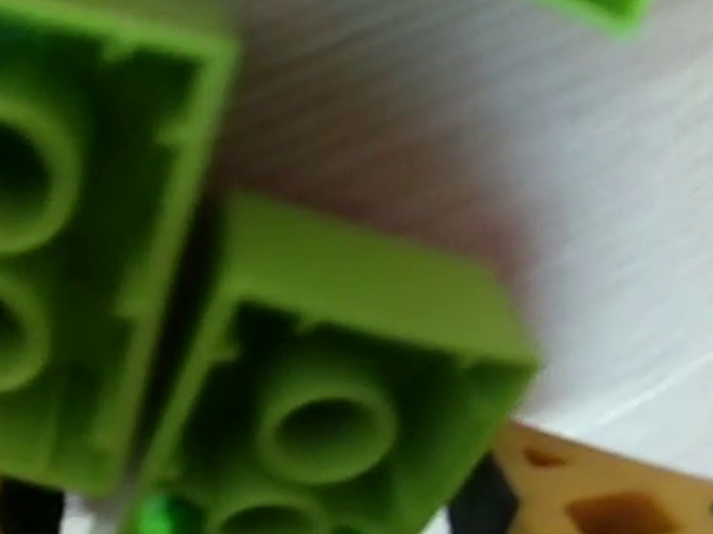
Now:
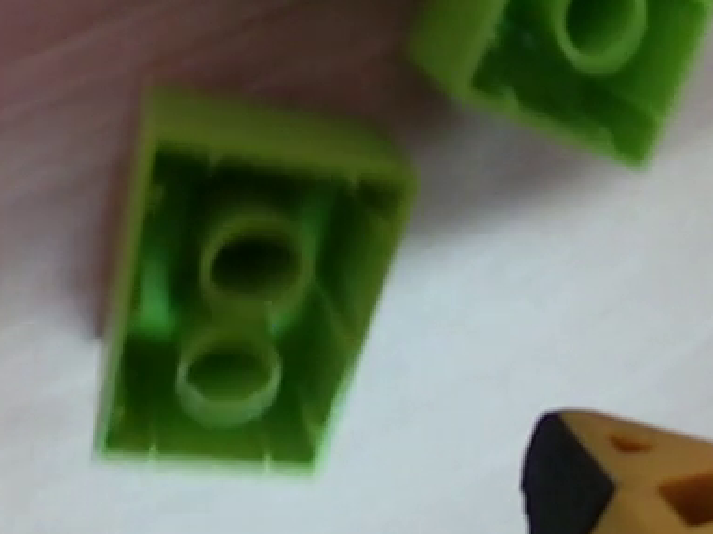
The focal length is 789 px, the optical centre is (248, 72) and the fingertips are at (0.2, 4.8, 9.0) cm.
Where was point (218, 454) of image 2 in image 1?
out of view
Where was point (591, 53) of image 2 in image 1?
out of view
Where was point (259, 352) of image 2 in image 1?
[10, 300]
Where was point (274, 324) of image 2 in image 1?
[30, 260]
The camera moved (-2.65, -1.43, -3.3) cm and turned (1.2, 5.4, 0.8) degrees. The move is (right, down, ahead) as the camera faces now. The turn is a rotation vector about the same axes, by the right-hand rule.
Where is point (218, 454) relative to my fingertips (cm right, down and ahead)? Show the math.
Same point in image 1: out of view, so can't triangulate
Depth ~ 9.6 cm
Right of the camera ~ -0.4 cm
Down from the camera ~ 5.1 cm
Offset = (right, down, depth) - fingertips = (-0.4, 5.1, 9.6) - (0.2, 4.8, 9.0) = (-0.6, 0.3, 0.6) cm
Would the fingertips close on that exact spot? yes
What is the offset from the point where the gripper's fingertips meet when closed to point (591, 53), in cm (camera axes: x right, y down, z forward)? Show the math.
Same point in image 1: out of view, so can't triangulate
Depth ~ 8.8 cm
Right of the camera ~ 4.1 cm
Down from the camera ~ -0.2 cm
Offset = (right, down, depth) - fingertips = (4.1, -0.2, 8.8) - (0.2, 4.8, 9.0) = (3.9, -5.0, -0.2) cm
Would the fingertips close on that exact spot? no
